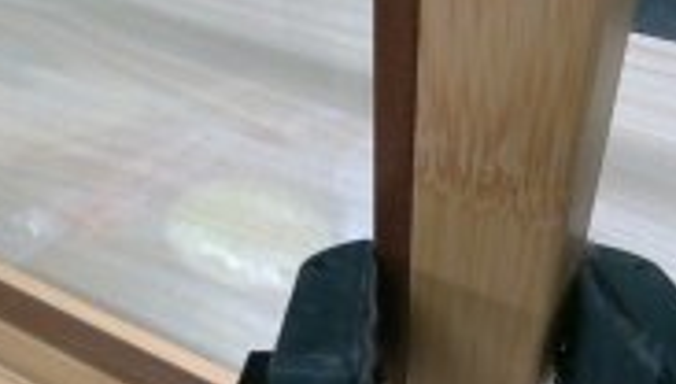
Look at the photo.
Seen from the camera, which is farther off, the point at 219,245 or the point at 441,382?
(A) the point at 219,245
(B) the point at 441,382
-> A
For this image, determine the depth of the point at 42,241.
(A) 0.151 m
(B) 0.315 m
(C) 1.369 m
(D) 0.657 m
-> B
Nearer to camera: the point at 60,252, or the point at 674,374?
(A) the point at 60,252
(B) the point at 674,374
-> B
What distance separates the point at 430,360 from the camera?
(A) 0.063 m
(B) 0.145 m
(C) 0.095 m
-> C
How far is the point at 1,289 from where the picture was taken?
(A) 0.084 m
(B) 0.180 m
(C) 0.039 m
-> B
Between the point at 674,374 and the point at 1,289, how far is it?
(A) 0.342 m
(B) 0.228 m
(C) 0.152 m
(D) 0.511 m
-> C
